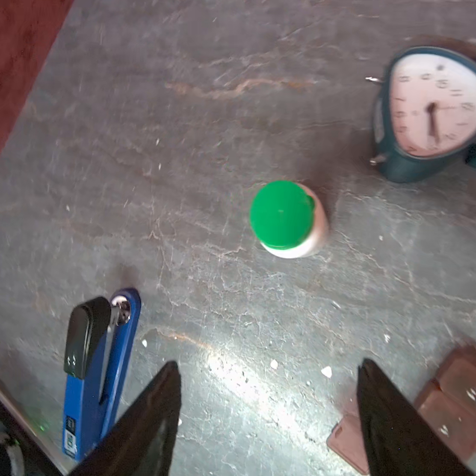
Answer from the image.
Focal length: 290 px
**Question:** How far is the green lid from me, looking through this camera?
**Answer:** The depth is 0.175 m.

**Question:** Does the green lid lie left or right of the jaws?
**Answer:** Right.

**Question:** How far do you have to raise or lower the gripper, in its own frame, to point straight at the green lid?
**Answer:** Move 0.008 m up.

